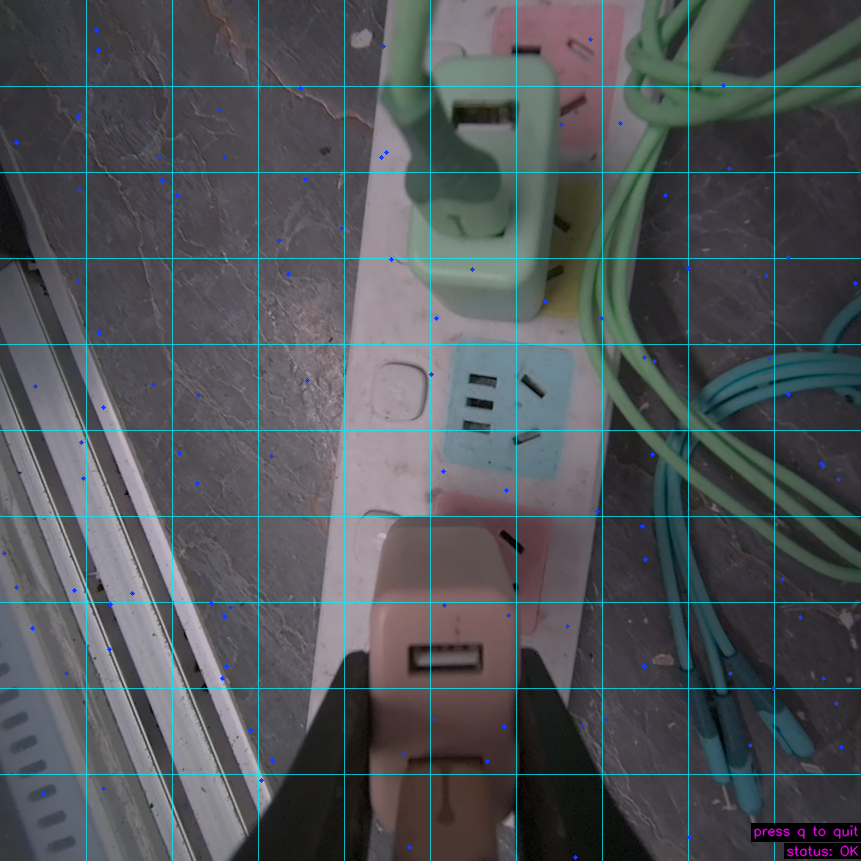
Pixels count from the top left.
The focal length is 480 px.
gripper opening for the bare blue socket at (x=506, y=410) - 3.4 centimetres
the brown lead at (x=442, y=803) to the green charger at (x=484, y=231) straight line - 8.7 centimetres
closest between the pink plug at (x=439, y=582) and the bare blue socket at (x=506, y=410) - the pink plug
